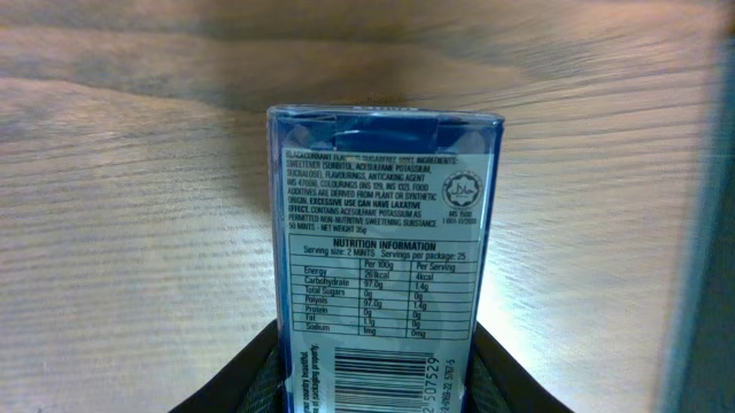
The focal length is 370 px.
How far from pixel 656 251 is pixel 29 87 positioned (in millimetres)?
211

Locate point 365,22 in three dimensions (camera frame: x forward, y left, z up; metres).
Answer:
(0.105, 0.001, 0.052)

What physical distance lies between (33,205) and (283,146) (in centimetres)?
11.2

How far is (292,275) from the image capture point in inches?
2.64

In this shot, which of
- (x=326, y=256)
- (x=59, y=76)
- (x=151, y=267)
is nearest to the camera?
(x=326, y=256)

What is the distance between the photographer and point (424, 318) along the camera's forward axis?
0.221 ft

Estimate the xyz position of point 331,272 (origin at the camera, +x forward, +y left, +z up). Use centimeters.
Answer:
(6.6, 0.7, -1.2)

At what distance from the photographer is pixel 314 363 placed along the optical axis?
0.072 meters

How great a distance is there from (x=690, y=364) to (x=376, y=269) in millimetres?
155

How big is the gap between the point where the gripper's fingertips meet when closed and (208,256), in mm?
66

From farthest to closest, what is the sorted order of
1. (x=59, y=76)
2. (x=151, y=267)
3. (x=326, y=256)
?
(x=151, y=267), (x=59, y=76), (x=326, y=256)

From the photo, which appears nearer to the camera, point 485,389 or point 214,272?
point 485,389

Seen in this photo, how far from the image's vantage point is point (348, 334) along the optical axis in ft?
0.227

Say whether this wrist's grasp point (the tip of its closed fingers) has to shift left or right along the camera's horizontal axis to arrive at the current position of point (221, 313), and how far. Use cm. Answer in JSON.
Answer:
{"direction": "left", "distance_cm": 5.3}

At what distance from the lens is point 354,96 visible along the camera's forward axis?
112mm

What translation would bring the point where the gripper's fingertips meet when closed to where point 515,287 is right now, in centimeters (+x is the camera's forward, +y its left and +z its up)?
(4.1, -5.4, 0.4)

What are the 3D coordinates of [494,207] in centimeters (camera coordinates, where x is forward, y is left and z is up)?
(12.5, -4.2, 0.0)

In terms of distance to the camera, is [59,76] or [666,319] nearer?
[59,76]

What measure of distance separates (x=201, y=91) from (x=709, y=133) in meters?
0.160

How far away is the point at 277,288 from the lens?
7.0 cm

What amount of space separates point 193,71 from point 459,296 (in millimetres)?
97

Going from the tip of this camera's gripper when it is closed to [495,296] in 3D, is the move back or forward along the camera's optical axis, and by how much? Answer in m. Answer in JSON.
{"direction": "forward", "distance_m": 0.042}

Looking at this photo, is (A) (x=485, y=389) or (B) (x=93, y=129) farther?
(B) (x=93, y=129)

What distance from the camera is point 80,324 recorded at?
135 mm

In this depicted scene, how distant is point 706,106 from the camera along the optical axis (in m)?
0.116

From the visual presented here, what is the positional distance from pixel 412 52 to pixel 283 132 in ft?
0.210

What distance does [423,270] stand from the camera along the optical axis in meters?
0.065
